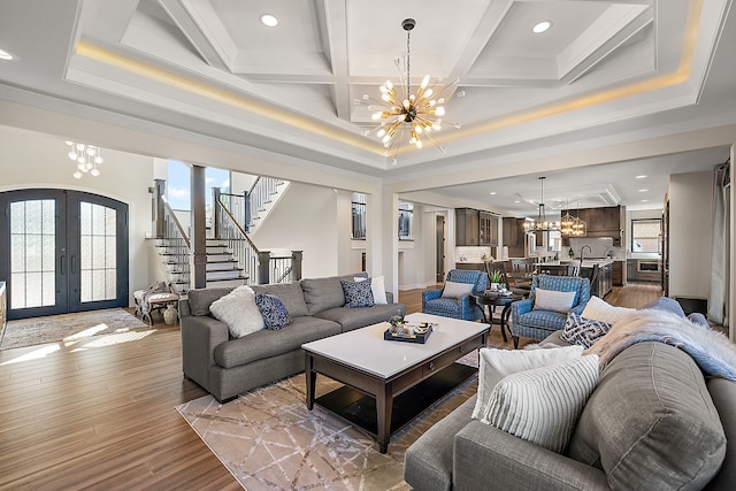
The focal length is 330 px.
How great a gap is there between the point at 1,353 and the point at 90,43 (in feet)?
12.5

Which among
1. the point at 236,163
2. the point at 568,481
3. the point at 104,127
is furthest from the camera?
the point at 236,163

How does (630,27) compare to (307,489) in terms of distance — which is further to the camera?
(630,27)

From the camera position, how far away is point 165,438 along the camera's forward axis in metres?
2.32

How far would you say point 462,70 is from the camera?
321 cm

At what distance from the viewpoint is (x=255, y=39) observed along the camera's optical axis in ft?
10.2

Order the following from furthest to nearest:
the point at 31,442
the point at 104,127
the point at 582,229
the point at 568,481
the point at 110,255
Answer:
the point at 582,229 > the point at 110,255 > the point at 104,127 > the point at 31,442 > the point at 568,481

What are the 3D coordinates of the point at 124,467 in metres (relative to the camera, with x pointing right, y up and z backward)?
(-1.48, -1.35, -2.04)

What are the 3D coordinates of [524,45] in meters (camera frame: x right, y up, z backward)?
(1.45, 1.85, -3.10)

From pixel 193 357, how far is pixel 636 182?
29.0 ft

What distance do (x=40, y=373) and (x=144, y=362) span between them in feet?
3.00

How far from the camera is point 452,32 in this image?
9.70 feet

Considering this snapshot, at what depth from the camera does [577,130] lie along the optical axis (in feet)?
13.6

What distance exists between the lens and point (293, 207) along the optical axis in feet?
26.4

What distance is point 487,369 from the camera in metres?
1.43

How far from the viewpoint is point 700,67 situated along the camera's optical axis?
2.85m

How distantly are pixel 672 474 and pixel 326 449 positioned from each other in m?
1.89

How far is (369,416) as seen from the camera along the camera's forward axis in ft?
7.96

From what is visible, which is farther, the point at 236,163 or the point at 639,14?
the point at 236,163

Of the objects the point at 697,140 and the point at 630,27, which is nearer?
the point at 630,27

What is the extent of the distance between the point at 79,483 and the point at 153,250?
259 inches

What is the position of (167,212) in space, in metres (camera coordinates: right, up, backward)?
(-4.26, 0.71, -7.10)

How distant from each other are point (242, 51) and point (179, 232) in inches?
166
